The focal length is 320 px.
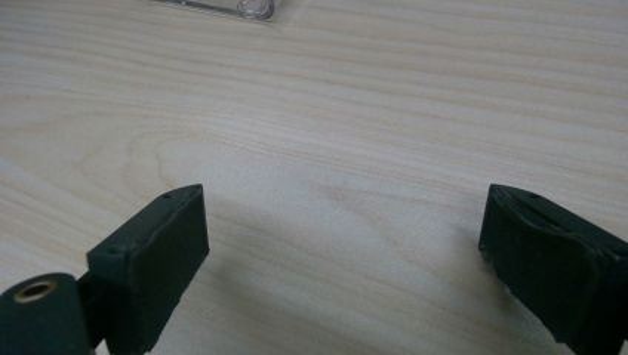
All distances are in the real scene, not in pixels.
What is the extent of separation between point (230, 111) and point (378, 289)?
0.300 feet

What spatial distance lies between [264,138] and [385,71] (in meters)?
0.06

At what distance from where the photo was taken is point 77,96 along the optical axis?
0.15 meters

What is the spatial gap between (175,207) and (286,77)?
0.09 m

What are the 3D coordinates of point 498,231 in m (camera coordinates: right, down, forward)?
(0.045, 0.013, 0.078)

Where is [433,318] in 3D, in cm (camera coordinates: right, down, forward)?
(3.4, 4.0, 9.1)

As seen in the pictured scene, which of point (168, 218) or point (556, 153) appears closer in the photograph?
point (168, 218)

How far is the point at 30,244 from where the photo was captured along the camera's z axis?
11.3cm

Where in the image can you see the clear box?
(230, 6)

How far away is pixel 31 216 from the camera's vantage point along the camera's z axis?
0.389 ft

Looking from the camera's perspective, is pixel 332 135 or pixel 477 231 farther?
pixel 332 135

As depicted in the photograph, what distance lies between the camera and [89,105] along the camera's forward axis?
0.14m

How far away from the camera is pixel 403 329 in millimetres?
90

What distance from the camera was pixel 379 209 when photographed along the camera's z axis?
10.9 centimetres

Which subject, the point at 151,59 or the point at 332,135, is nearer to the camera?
the point at 332,135

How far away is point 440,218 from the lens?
0.10 metres

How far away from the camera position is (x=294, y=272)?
0.10 m

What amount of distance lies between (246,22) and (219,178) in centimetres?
9.3
